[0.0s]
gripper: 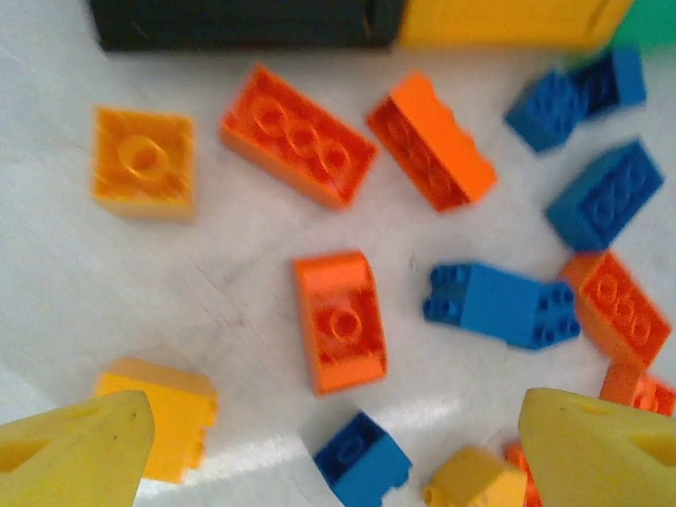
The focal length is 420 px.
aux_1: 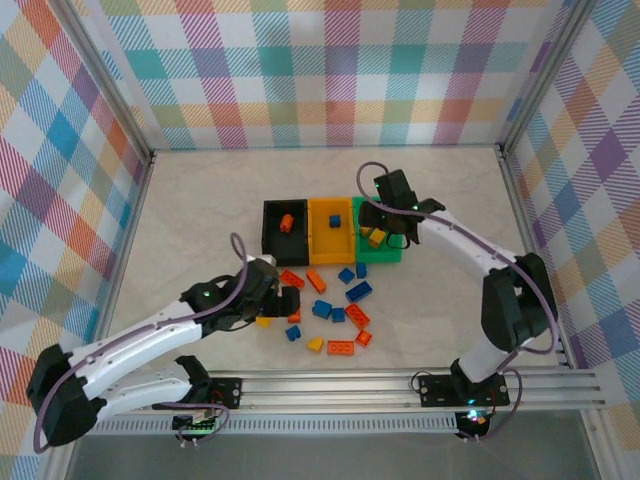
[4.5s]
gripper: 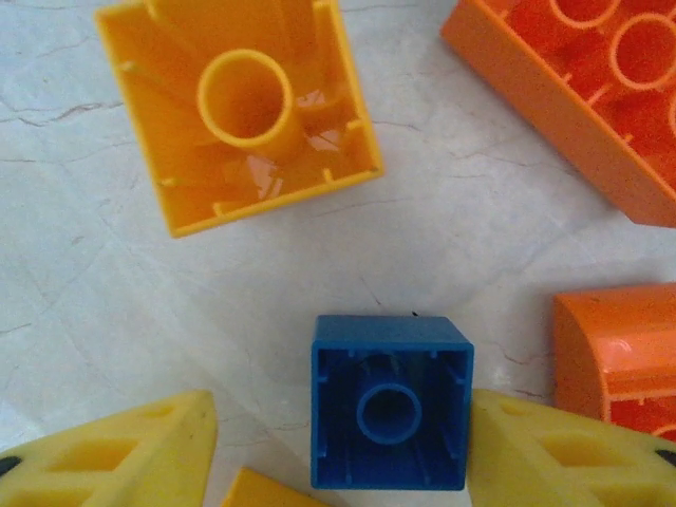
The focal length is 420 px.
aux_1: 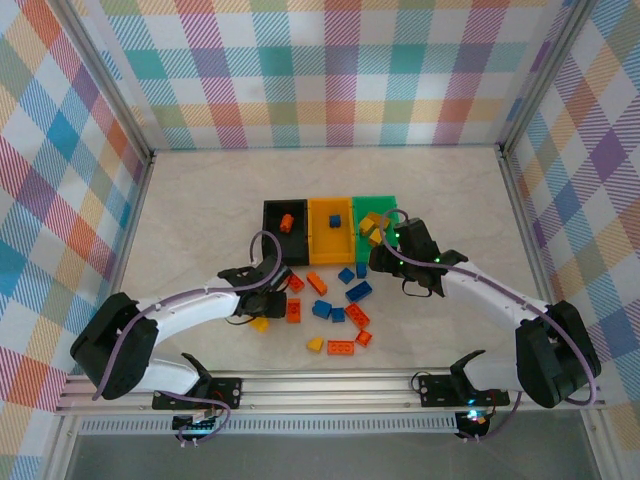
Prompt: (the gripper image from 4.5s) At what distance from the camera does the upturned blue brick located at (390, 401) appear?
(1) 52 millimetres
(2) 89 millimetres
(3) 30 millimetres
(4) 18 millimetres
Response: 2

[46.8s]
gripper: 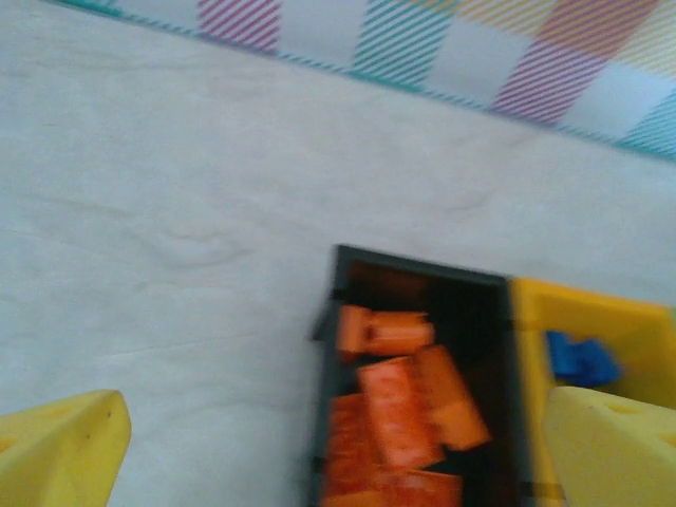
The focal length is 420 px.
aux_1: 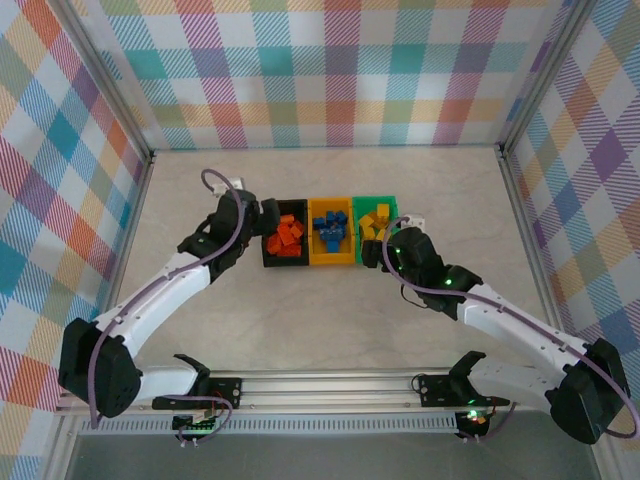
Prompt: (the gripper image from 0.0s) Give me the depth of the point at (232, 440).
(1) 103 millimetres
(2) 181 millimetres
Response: 2

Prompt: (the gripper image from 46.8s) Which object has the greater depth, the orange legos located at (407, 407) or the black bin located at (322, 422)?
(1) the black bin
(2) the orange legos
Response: 2

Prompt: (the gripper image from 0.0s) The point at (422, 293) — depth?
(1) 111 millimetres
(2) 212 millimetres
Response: 2

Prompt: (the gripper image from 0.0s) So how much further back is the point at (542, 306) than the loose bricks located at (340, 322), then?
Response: 28 millimetres

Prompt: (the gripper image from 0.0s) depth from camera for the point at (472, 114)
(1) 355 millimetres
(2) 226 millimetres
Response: 2

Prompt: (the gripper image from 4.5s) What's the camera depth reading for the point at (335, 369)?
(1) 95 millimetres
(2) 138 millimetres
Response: 1

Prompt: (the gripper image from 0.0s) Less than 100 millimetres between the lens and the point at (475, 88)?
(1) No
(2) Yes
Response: 1

